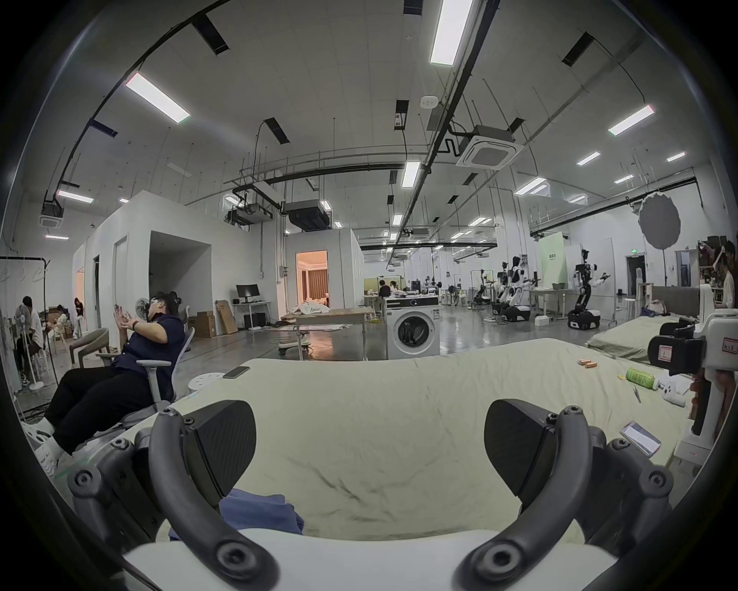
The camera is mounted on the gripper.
<question>Give me the range from the camera to the spot at (471, 259).</question>
<answer>27.8 ft</answer>
<question>Give me the range from the camera to the spot at (260, 441).</question>
<answer>1.5 ft</answer>
<question>Give me the range from the camera to the spot at (400, 418).</question>
<answer>2.0 ft</answer>
<question>Give me the range from the camera to the spot at (482, 384).</question>
<answer>2.4 ft</answer>
<question>Give me the range from the camera to the spot at (422, 144).</question>
<answer>18.0 ft</answer>
<question>Give me the range from the camera to the spot at (546, 334).</question>
<answer>10.0 ft</answer>
